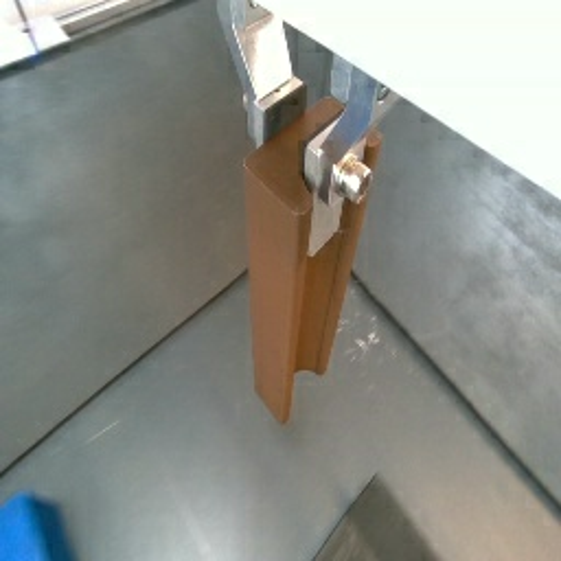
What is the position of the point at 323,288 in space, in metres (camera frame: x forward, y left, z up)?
(0.193, -0.028, -0.002)

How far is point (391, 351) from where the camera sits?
1.194ft

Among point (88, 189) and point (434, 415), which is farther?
point (434, 415)

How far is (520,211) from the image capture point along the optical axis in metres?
0.32

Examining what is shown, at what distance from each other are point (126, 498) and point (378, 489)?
8.32 inches

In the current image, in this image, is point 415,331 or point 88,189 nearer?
point 88,189

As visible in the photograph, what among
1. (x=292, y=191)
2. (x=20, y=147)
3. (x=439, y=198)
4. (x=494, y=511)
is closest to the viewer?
(x=292, y=191)

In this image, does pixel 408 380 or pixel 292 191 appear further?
pixel 408 380

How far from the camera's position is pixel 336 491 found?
0.30 metres

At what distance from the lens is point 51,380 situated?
303 mm

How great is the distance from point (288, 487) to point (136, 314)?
18.8cm

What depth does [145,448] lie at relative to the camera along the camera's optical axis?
0.31 meters

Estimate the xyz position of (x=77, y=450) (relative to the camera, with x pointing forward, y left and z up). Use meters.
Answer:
(0.306, 0.177, -0.113)

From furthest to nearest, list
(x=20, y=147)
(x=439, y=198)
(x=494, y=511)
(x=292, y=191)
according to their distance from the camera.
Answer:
(x=439, y=198) > (x=494, y=511) > (x=20, y=147) > (x=292, y=191)

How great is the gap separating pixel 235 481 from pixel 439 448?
19.2cm

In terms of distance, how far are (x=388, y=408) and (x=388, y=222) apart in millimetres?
149

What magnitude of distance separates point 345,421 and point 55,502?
0.26 meters

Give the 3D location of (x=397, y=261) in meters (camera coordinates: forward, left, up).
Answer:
(0.370, -0.134, 0.017)

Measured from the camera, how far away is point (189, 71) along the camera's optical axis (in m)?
0.34

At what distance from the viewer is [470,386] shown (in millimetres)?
332

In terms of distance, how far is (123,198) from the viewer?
1.045 feet

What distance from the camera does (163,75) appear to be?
327 millimetres
